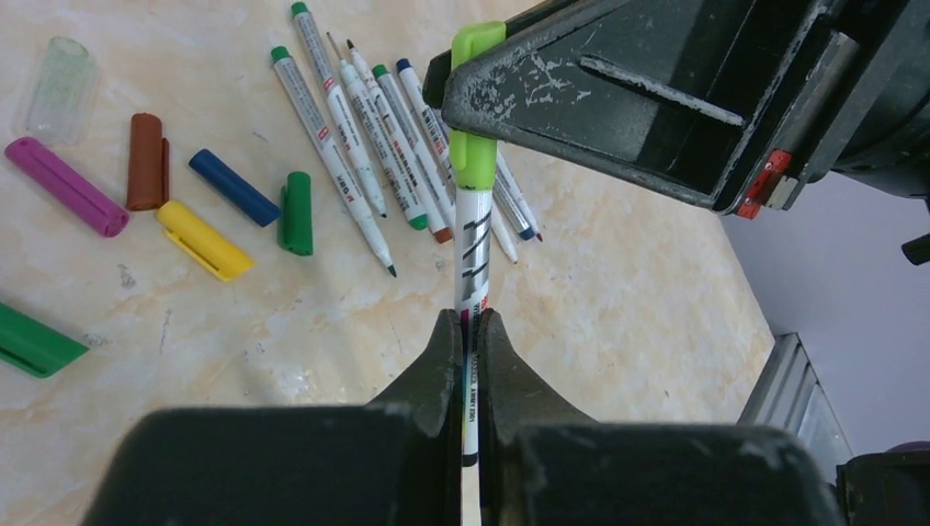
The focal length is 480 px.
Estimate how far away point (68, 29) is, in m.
0.195
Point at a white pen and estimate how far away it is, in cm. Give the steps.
Pixel: (285, 66)
Endpoints: (275, 49), (395, 277)
Apparent size = sqrt((395 - 275)^2 + (277 - 49)^2) = 258 px
Physical size ≈ 13.5 cm
Distance from the camera = focal length * physical size / apparent size = 480 * 13.5 / 258 = 25.1 cm
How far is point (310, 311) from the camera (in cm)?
22.6
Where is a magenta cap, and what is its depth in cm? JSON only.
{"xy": [30, 156], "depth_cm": 16.6}
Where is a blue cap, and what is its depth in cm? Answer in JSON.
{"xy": [224, 180], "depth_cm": 20.6}
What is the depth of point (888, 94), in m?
0.133
